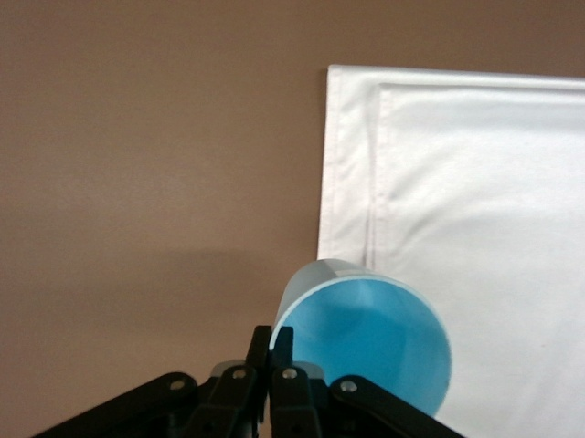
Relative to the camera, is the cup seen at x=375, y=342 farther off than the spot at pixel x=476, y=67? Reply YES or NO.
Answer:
NO.
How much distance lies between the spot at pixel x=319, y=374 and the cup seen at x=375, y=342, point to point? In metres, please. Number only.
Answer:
0.084
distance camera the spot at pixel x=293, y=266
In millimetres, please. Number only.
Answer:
320
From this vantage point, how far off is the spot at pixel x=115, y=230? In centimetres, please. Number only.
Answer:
31.5
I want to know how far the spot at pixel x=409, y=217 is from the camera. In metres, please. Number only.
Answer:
0.319
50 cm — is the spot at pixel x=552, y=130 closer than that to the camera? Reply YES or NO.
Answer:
YES.
